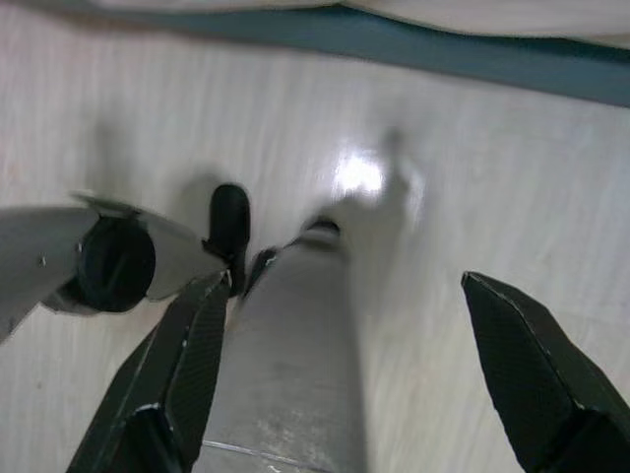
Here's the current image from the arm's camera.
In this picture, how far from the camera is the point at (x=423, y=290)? 620 mm
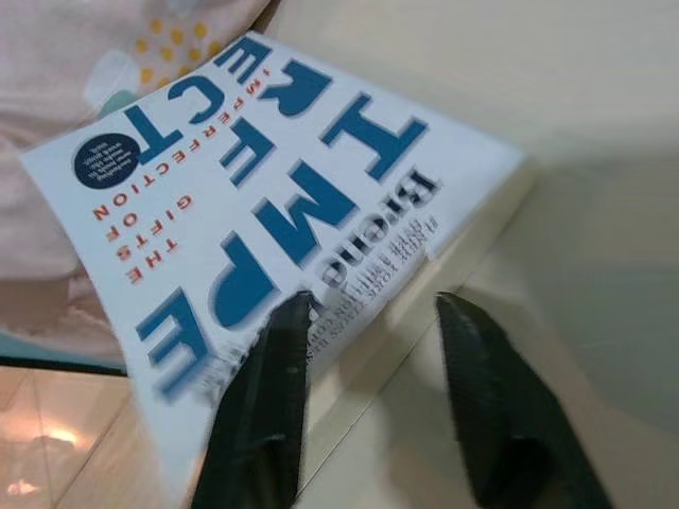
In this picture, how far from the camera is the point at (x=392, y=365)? 130 mm
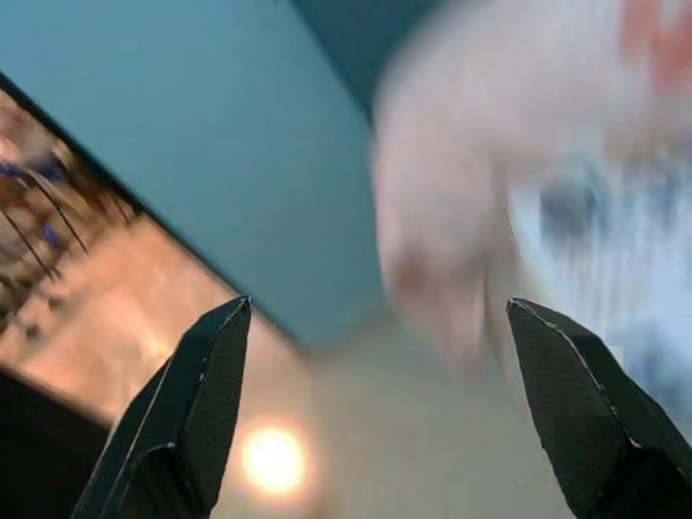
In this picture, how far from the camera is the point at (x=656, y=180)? 278 mm
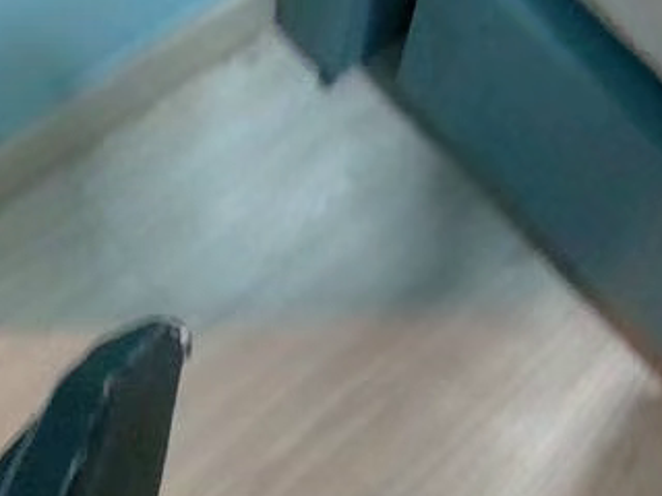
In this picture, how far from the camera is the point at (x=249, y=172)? 679 mm
